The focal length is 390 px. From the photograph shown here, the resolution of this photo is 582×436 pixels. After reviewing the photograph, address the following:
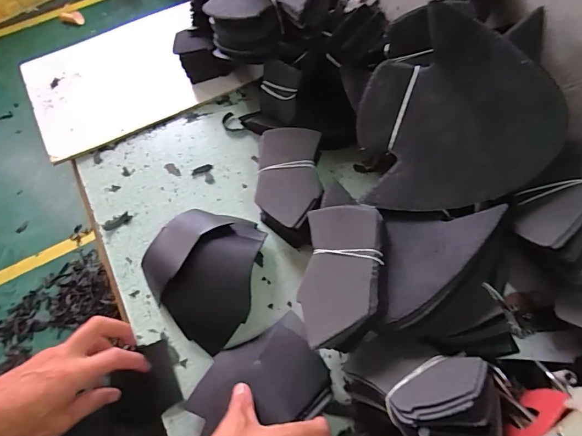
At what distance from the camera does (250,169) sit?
1.768 feet

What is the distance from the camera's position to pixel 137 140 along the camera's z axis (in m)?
0.561

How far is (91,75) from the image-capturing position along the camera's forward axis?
612 mm

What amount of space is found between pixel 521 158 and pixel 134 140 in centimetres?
48.1

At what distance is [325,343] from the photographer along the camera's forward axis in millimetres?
363

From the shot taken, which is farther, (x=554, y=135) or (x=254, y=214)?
(x=254, y=214)

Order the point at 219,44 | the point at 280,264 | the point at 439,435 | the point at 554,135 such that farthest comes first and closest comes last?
the point at 219,44 > the point at 280,264 > the point at 554,135 > the point at 439,435

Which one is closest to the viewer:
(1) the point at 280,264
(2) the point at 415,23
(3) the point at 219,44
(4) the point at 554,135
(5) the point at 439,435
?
(5) the point at 439,435

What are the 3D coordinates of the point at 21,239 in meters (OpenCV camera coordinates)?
(-0.890, 0.070, 1.327)

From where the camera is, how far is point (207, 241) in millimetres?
458

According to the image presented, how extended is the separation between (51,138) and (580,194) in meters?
0.639

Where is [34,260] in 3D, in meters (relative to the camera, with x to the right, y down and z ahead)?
(-0.822, 0.136, 1.285)

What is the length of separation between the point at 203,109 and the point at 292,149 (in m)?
0.169

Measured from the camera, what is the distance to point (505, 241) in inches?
16.28

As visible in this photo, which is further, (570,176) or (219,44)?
(219,44)

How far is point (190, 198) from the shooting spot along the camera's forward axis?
0.525m

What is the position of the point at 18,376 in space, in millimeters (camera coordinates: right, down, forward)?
(-252, 147, 372)

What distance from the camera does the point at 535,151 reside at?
0.359 meters

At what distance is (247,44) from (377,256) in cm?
33.3

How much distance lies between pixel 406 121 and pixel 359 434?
32.3cm

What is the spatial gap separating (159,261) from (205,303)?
0.084 metres

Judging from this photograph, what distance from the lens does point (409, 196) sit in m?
0.406

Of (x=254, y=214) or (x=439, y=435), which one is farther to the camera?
(x=254, y=214)
